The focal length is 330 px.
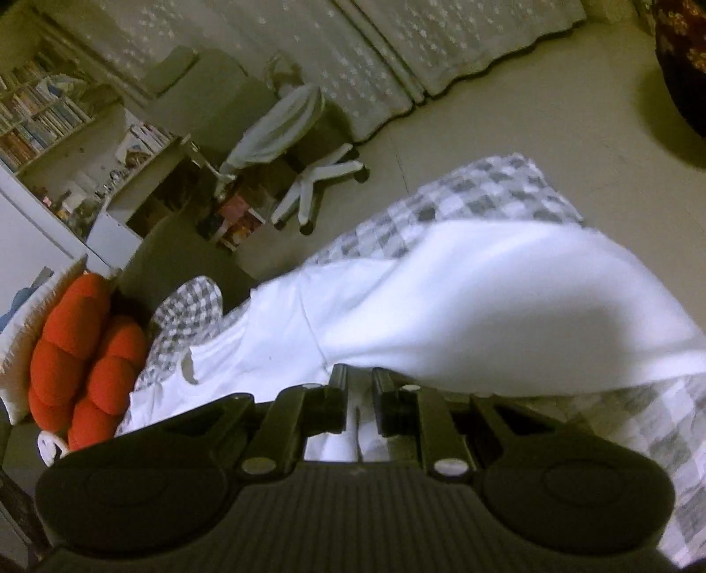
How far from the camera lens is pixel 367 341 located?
181 millimetres

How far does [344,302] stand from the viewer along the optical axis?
22.4 cm

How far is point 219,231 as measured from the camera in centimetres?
178.7

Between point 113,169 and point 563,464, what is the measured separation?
1.97 metres

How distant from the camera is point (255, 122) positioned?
133.1 centimetres

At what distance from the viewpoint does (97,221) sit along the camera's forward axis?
3.041 ft

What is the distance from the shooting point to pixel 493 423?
71 millimetres

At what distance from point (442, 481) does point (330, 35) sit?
168.5 centimetres

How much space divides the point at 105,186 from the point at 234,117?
0.80m

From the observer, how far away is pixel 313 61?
50.56 inches

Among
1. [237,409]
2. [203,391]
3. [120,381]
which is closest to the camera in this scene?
[237,409]

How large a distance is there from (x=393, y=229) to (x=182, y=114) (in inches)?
57.89

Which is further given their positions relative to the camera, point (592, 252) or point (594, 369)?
point (592, 252)

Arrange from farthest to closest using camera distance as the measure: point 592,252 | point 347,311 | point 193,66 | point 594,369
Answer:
1. point 193,66
2. point 347,311
3. point 592,252
4. point 594,369

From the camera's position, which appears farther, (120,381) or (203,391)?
(120,381)

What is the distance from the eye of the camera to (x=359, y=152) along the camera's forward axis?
1.53 meters

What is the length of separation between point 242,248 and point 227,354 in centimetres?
160.5

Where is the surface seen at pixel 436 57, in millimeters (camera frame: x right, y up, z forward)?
(381, 1112, 1217)

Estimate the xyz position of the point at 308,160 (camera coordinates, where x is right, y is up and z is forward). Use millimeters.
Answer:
(-226, 641, 1484)

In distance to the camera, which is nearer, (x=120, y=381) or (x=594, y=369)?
(x=594, y=369)

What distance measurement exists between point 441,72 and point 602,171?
1.02 meters

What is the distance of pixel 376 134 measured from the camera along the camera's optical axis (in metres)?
1.55

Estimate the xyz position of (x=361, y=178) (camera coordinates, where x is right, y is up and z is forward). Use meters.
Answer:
(0.024, 0.478, 1.304)
